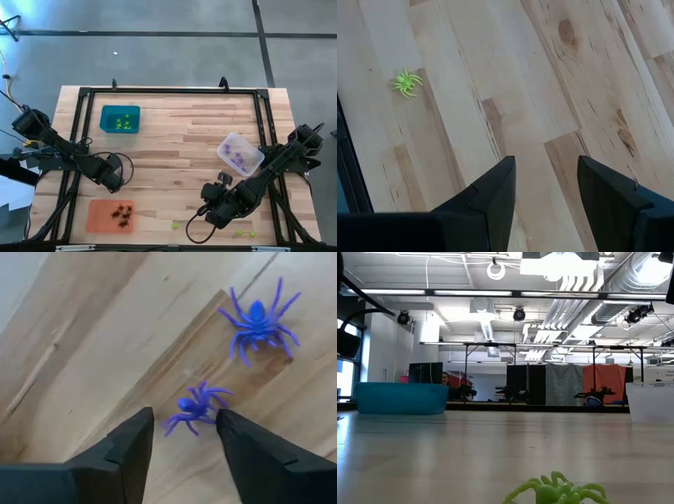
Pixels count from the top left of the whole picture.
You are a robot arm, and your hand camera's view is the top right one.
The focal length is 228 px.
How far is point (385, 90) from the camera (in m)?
0.238
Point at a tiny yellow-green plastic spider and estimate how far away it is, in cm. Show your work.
Pixel: (407, 81)
Endpoints: (401, 92), (413, 75)
Span in the image = √((413 - 401)² + (92 - 75)²) = 21 px
Real span ≈ 2.2 cm
Distance = focal length × real span / span in the image = 228 × 2.2 / 21 = 23.9 cm
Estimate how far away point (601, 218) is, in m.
0.079
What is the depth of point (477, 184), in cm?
7.3
